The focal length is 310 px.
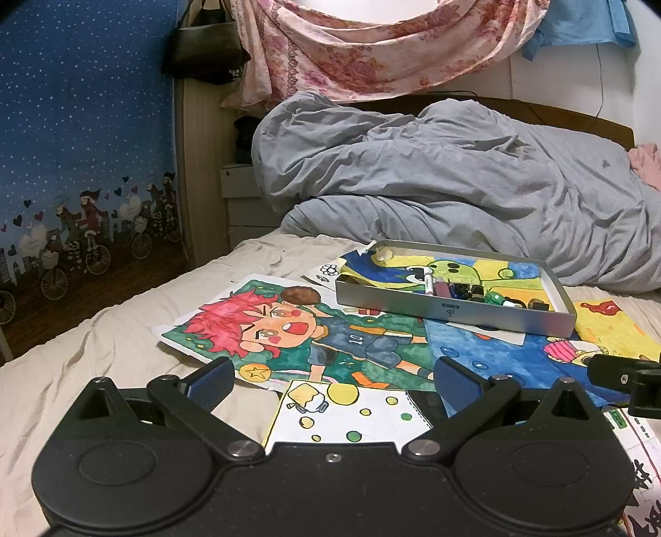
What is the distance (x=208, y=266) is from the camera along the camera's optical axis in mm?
614

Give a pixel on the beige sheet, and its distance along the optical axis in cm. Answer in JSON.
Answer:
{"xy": [103, 355], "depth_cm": 29.5}

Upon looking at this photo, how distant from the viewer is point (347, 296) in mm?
442

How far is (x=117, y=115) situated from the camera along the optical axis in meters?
0.671

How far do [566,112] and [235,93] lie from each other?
4.785 ft

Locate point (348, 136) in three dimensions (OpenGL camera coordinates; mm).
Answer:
(37, 439, -844)

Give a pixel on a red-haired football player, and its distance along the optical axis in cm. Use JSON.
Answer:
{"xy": [288, 330], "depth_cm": 37.8}

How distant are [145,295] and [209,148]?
0.911m

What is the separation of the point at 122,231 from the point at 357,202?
0.737m

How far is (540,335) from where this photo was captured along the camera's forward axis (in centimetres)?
34.0

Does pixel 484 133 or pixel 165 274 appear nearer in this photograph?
pixel 484 133

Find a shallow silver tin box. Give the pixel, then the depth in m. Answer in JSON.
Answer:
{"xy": [454, 311], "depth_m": 0.380}

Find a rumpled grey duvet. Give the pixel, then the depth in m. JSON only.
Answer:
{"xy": [454, 186], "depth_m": 0.616}

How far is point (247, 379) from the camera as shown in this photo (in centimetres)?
28.3

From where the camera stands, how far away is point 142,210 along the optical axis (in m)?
0.875

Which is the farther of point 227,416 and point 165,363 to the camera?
point 165,363

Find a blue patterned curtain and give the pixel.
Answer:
(82, 144)

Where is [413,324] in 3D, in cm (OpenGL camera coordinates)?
(10.1, -5.2, -39.2)

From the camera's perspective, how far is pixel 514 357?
306 millimetres

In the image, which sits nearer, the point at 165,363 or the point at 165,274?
the point at 165,363

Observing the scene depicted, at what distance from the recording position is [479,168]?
60.5 centimetres

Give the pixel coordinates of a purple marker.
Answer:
(430, 286)

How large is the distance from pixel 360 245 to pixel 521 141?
597 mm
